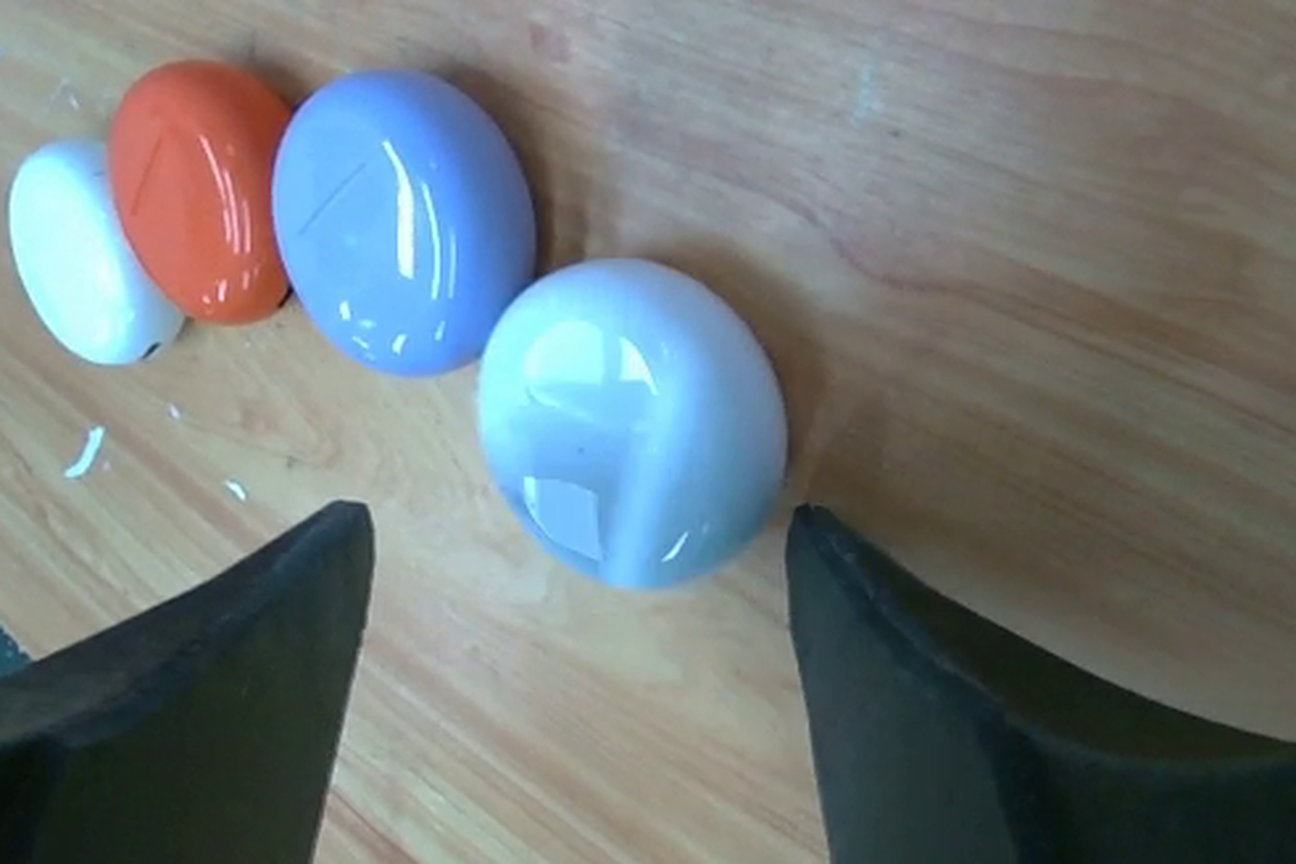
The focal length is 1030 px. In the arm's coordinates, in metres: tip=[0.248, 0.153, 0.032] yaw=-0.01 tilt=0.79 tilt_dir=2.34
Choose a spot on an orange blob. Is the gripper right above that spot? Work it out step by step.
Orange blob: pixel (198, 127)
Where the gripper would land: (577, 533)
Offset right in the picture ≈ -0.081 m
Offset up in the picture ≈ 0.054 m
Picture right, in the arm's axes = (cos(yaw), sin(yaw)) = (cos(-0.01), sin(-0.01)) = (1.000, -0.010)
Picture up, in the arm's axes = (-sin(yaw), cos(yaw)) = (0.010, 1.000)
Move = offset right × picture right + offset up × picture up = -0.081 × (1.000, -0.010) + 0.054 × (0.010, 1.000) = (-0.080, 0.055) m
New position = tip + move = (0.248, 0.153) + (-0.080, 0.055) = (0.168, 0.208) m
Length of the move = √((-0.080)² + 0.055²) = 0.097 m
Lined up (within 0.02 m)? 0.097 ≥ 0.02, so no
